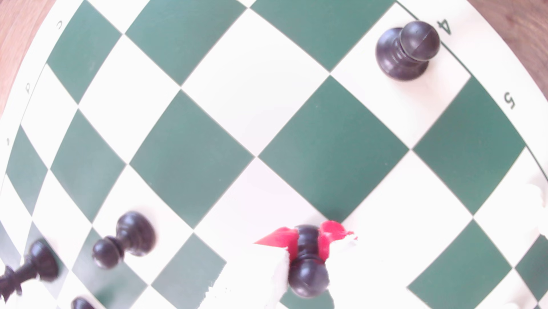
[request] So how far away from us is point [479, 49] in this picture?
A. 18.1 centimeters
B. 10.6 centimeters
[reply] B
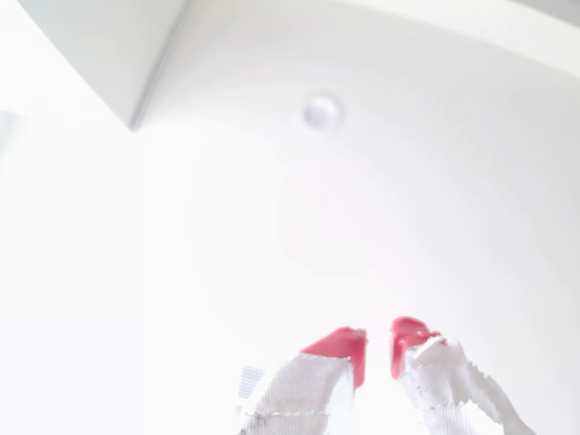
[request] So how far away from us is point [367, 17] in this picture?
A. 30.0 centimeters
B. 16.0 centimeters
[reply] A
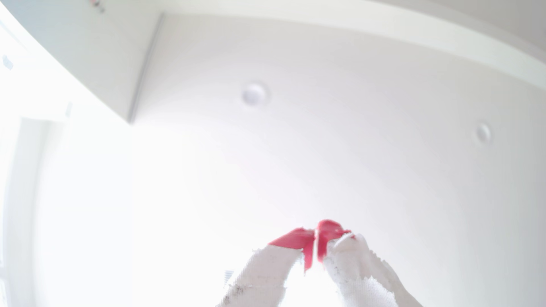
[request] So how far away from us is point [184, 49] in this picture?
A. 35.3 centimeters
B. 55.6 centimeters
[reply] A
